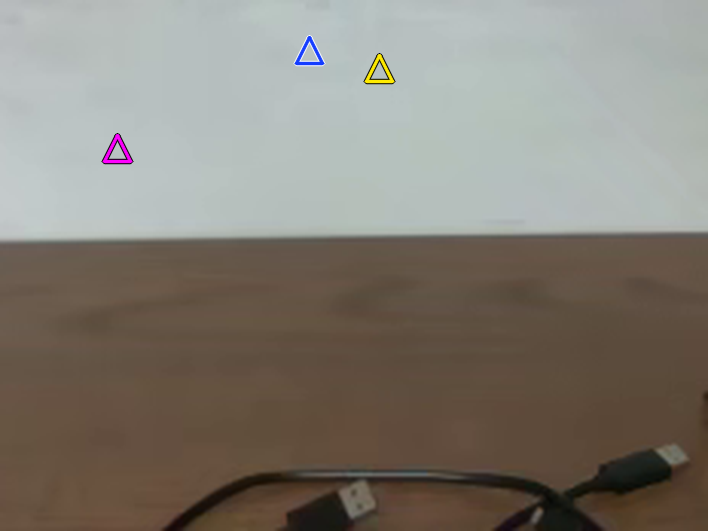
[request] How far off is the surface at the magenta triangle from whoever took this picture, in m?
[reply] Its depth is about 0.605 m.
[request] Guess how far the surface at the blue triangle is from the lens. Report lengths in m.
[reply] It's roughly 0.580 m from the lens.
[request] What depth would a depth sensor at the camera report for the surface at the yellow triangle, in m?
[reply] Its depth is about 0.583 m.
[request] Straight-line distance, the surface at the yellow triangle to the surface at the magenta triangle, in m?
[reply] About 0.157 m apart.
